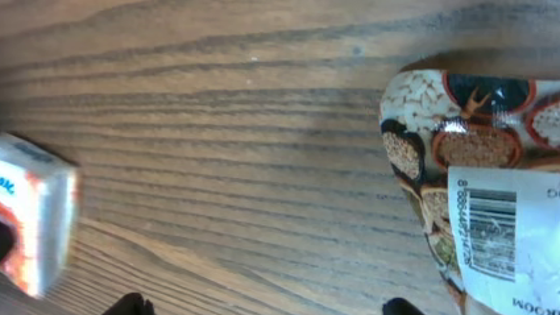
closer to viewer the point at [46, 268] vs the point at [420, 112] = The point at [420, 112]
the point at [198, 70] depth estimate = 17 cm
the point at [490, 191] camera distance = 11 cm
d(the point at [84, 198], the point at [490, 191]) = 19 cm
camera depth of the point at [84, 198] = 22 cm
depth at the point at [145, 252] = 22 cm
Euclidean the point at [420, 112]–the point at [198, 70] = 9 cm
